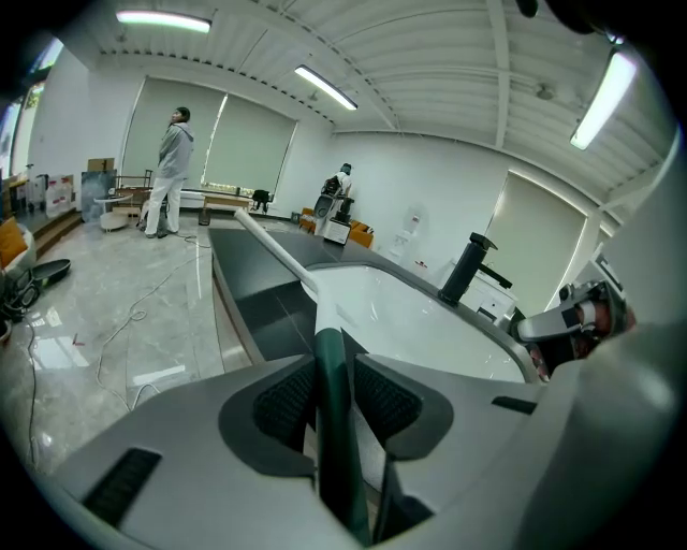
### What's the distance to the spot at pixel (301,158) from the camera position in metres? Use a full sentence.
Along the camera's viewing axis, the spot at pixel (301,158) is 3.66 m out.

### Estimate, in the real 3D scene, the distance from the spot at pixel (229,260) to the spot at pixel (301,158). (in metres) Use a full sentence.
distance from the spot at pixel (229,260) to the spot at pixel (301,158) is roughly 4.67 m

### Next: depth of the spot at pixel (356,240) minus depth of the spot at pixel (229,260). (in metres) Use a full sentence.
The distance from the camera to the spot at pixel (356,240) minus the distance to the spot at pixel (229,260) comes out to 2.94 m.

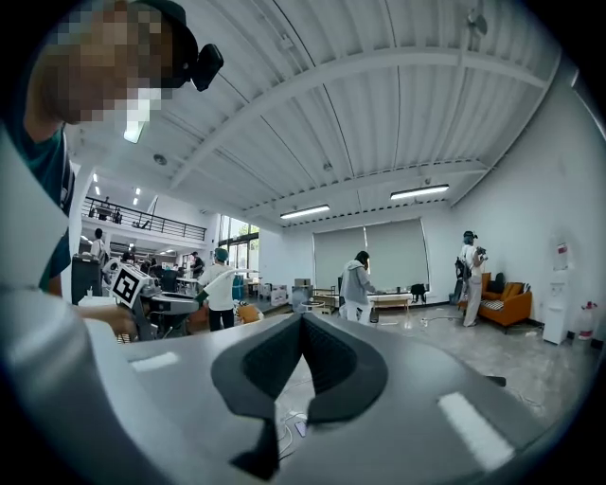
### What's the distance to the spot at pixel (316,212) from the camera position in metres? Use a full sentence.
Along the camera's viewing axis, the spot at pixel (316,212) is 4.20 m out.

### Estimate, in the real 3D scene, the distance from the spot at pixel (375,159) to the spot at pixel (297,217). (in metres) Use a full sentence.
distance from the spot at pixel (375,159) to the spot at pixel (297,217) is roughly 2.91 m

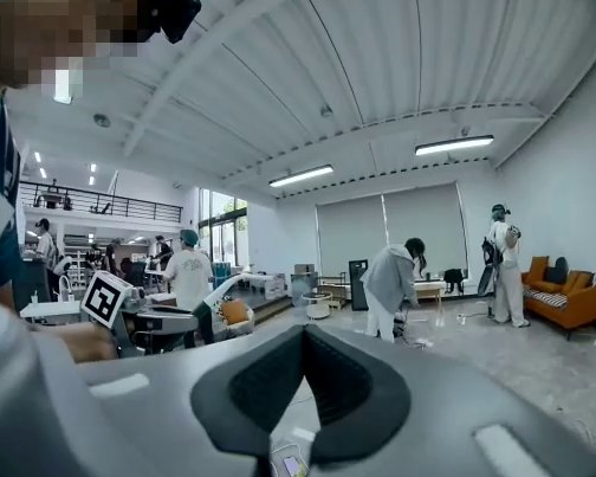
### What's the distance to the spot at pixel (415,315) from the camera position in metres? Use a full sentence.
Along the camera's viewing axis, the spot at pixel (415,315) is 2.74 m out.

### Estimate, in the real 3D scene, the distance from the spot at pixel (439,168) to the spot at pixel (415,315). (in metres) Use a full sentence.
distance from the spot at pixel (439,168) to the spot at pixel (415,315) is roughly 3.20 m

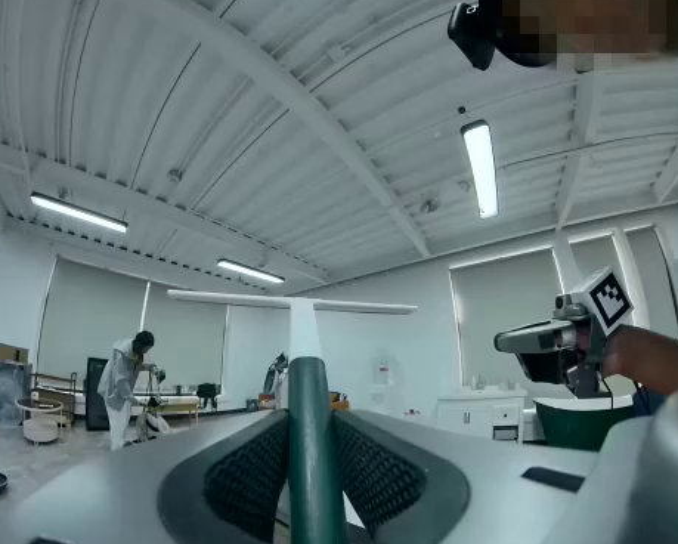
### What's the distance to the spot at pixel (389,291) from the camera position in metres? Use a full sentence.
Along the camera's viewing axis, the spot at pixel (389,291) is 3.88 m out.

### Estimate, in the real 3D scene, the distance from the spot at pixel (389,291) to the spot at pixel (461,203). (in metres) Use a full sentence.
distance from the spot at pixel (389,291) to the spot at pixel (461,203) is roughly 1.88 m

